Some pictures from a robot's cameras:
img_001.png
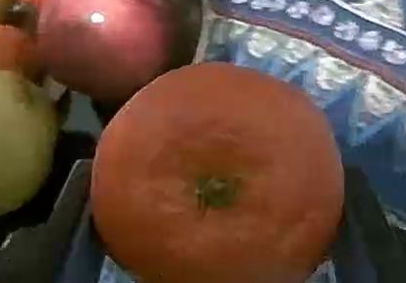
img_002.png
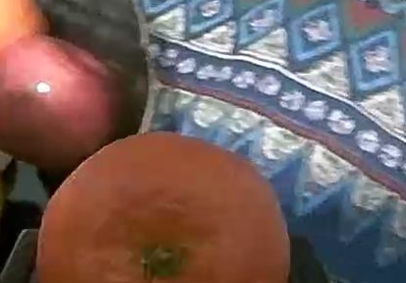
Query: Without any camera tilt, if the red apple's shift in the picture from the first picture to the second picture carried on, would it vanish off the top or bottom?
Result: bottom
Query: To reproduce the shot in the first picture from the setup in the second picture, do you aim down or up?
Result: down
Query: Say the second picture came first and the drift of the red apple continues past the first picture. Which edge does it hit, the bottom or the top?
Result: the top
